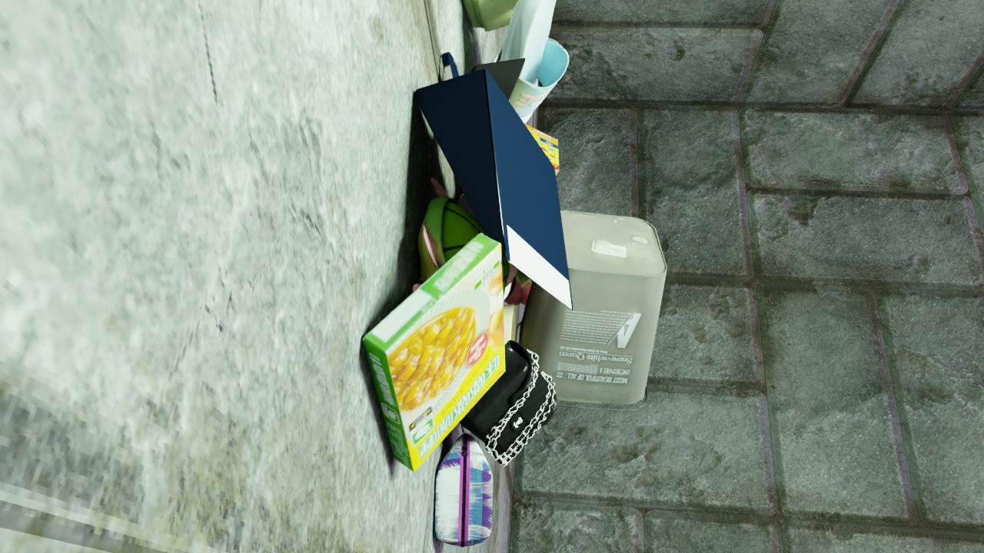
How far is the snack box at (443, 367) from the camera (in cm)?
57.2
